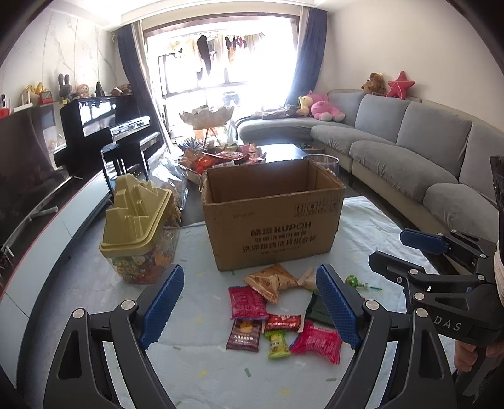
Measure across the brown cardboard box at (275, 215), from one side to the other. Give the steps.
True size ~ 20.2 cm
Edges: (270, 163), (280, 261)
Size in pixels = sqrt((280 - 270)**2 + (261 - 163)**2) = 99 px
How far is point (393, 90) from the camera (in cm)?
122.2
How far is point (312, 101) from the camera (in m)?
2.191
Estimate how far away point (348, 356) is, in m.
0.191
